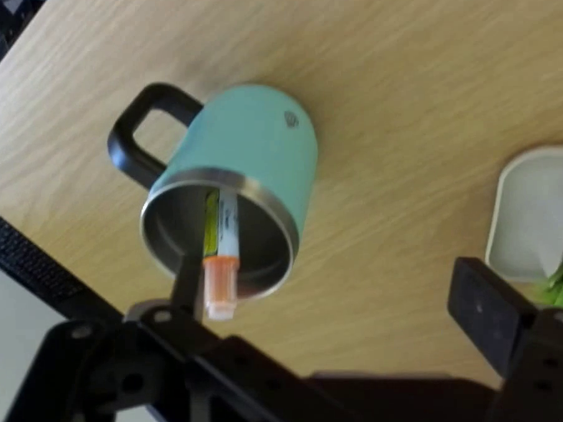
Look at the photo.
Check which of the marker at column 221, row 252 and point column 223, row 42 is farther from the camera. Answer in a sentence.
Between the marker at column 221, row 252 and point column 223, row 42, the one lying at greater depth is point column 223, row 42.
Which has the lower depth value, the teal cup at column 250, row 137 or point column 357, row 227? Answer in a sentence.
Of the teal cup at column 250, row 137 and point column 357, row 227, the camera is closer to the teal cup at column 250, row 137.
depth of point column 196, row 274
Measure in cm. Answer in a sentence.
The camera's distance to point column 196, row 274 comes out to 13.9 centimetres.
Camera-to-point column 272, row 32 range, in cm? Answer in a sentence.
Point column 272, row 32 lies at roughly 28.0 centimetres from the camera.
